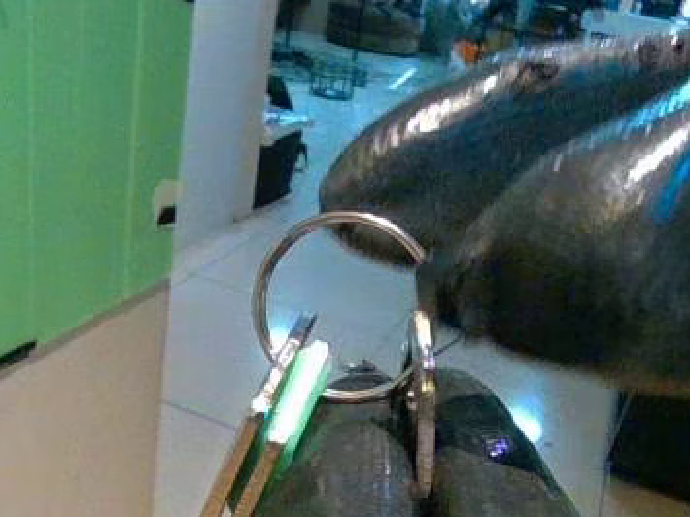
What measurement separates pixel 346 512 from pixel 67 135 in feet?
1.614

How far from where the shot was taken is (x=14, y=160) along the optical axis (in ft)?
1.540

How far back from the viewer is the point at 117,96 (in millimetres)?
553

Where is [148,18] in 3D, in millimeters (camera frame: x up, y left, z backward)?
(167, 139, -564)

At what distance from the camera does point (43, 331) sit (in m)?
0.549

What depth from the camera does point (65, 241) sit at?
21.29 inches

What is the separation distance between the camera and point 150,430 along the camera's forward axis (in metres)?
0.778

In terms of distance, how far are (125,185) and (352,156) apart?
1.667ft

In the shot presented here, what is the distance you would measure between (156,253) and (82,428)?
6.35 inches

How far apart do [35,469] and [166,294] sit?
0.196m

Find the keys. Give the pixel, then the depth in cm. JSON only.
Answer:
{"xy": [271, 465], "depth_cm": 7.5}

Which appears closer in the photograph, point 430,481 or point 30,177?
point 430,481

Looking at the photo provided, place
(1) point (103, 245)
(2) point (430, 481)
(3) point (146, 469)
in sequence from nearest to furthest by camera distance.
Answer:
(2) point (430, 481) → (1) point (103, 245) → (3) point (146, 469)

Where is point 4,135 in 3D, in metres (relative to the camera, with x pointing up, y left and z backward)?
(0.071, 0.198, -0.458)

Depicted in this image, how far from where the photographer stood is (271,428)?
7.7 cm

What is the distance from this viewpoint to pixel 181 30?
61.0 cm

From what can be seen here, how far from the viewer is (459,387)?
0.270ft

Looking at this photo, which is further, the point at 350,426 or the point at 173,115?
the point at 173,115
